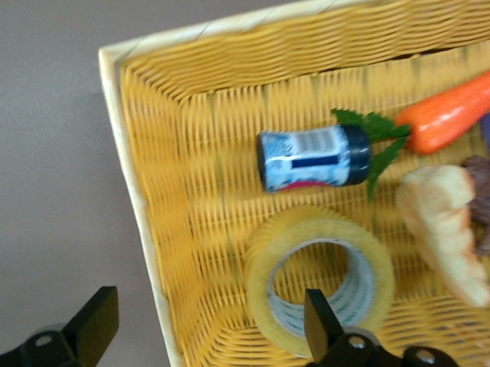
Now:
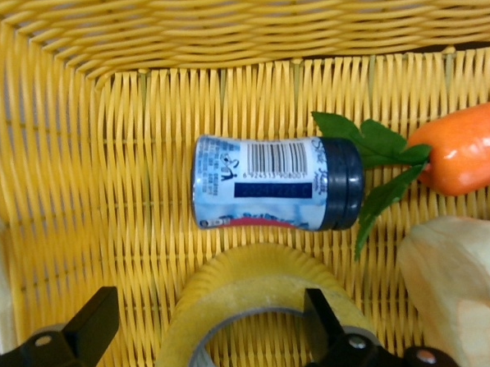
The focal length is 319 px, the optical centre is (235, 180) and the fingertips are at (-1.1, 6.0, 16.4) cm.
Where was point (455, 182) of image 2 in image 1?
[427, 145]
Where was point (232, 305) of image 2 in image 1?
[291, 243]
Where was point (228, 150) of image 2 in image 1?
[283, 140]
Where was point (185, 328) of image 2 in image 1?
[263, 262]
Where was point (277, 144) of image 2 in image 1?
[314, 132]
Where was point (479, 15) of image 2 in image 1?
[433, 34]
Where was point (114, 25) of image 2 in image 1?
[200, 66]
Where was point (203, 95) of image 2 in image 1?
[253, 104]
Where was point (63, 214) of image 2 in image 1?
[170, 195]
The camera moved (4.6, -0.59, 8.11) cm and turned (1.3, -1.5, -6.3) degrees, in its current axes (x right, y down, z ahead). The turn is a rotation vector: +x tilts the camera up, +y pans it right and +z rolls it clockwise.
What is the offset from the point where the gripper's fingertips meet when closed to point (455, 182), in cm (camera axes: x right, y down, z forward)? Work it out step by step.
In image 1: (427, 145)
Lens distortion: small
Corrected for the turn = (427, 145) rotated by (-1.3, 1.5, 6.3) degrees = (441, 174)
Shift in x = 441 - 455 = -14 px
Pixels from centre = 441 - 235 = 206 px
Depth = (focal length * move right - pixels from centre * move ahead) / shift = (319 * 4.6 - 206 * 8.11) / (-14) = (1467.4 - 1670.66) / (-14) = -203.26 / (-14) = 14.5 cm
Right of the camera = (x - centre x) * depth / focal length = (455 - 235) * 14.5 / 319 = 10.0 cm
Down from the camera = (y - centre y) * depth / focal length = (182 - 180) * 14.5 / 319 = 0.1 cm
From the fingertips = (right, down, depth) - fingertips = (10.0, 0.1, 14.5) - (-1.1, 6.0, 16.4) = (11.1, -5.9, -1.9) cm
Between the fingers? no
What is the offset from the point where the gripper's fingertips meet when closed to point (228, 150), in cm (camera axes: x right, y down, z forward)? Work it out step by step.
In image 1: (283, 140)
Lens distortion: small
Corrected for the turn = (283, 140) rotated by (-1.3, 1.5, 6.3) degrees = (295, 153)
Shift in x = 295 - 228 = 67 px
Pixels from centre = 295 - 235 = 60 px
Depth = (focal length * move right - pixels from centre * move ahead) / shift = (319 * 4.6 - 60 * 8.11) / 67 = (1467.4 - 486.6) / 67 = 980.8 / 67 = 14.6 cm
Right of the camera = (x - centre x) * depth / focal length = (228 - 235) * 14.6 / 319 = -0.3 cm
Down from the camera = (y - centre y) * depth / focal length = (150 - 180) * 14.6 / 319 = -1.4 cm
From the fingertips = (right, down, depth) - fingertips = (-0.3, -1.4, 14.6) - (-1.1, 6.0, 16.4) = (0.8, -7.4, -1.8) cm
Between the fingers? no
